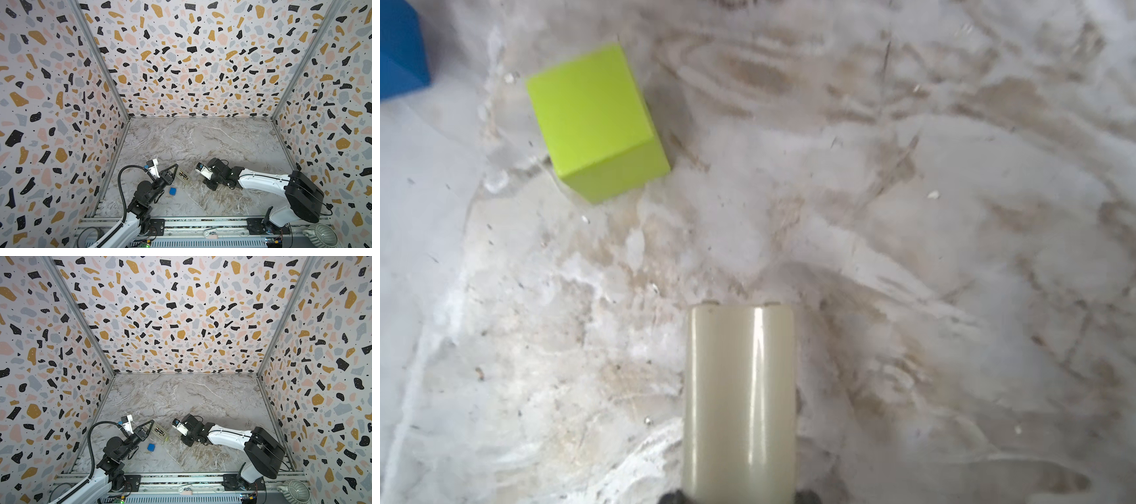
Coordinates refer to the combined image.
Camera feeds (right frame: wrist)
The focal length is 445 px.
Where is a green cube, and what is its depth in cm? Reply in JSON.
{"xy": [597, 121], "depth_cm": 12.6}
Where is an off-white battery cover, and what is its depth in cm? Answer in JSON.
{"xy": [740, 405], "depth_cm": 8.7}
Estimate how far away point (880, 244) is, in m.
0.151
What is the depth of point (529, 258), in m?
0.152
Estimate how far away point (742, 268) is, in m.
0.150
